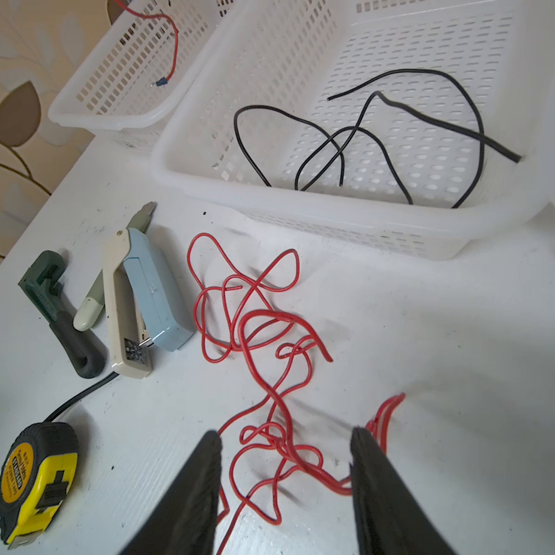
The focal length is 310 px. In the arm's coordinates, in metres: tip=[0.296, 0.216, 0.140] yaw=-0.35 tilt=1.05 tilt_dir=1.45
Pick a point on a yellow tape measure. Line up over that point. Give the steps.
Yellow tape measure: pixel (38, 469)
Spot straight below the gripper: (358, 457)
Error right in the image ≈ -0.254 m
Error up in the image ≈ -0.004 m
Image right, in the arm's axes = (cos(yaw), sin(yaw)) = (cos(-0.35), sin(-0.35)) = (0.939, -0.343)
Image up, in the arm's axes = (-sin(yaw), cos(yaw)) = (0.343, 0.939)
Move = error right × image right + error up × image up = -0.254 × (0.939, -0.343) + (-0.004) × (0.343, 0.939) = (-0.240, 0.083) m
Target = tip + move = (0.296, 0.216) + (-0.240, 0.083) = (0.056, 0.299) m
Distance to move = √((-0.240)² + 0.083²) = 0.254 m
Already lined up (within 0.02 m)? 0.254 ≥ 0.02, so no
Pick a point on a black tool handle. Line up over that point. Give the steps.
Black tool handle: pixel (87, 361)
Spot straight below the gripper: (358, 457)
Error right in the image ≈ -0.267 m
Error up in the image ≈ 0.086 m
Image right, in the arm's axes = (cos(yaw), sin(yaw)) = (cos(-0.35), sin(-0.35)) = (0.939, -0.343)
Image up, in the arm's axes = (-sin(yaw), cos(yaw)) = (0.343, 0.939)
Move = error right × image right + error up × image up = -0.267 × (0.939, -0.343) + 0.086 × (0.343, 0.939) = (-0.221, 0.172) m
Target = tip + move = (0.296, 0.216) + (-0.221, 0.172) = (0.075, 0.388) m
Distance to move = √((-0.221)² + 0.172²) = 0.280 m
Already lined up (within 0.02 m)? 0.280 ≥ 0.02, so no
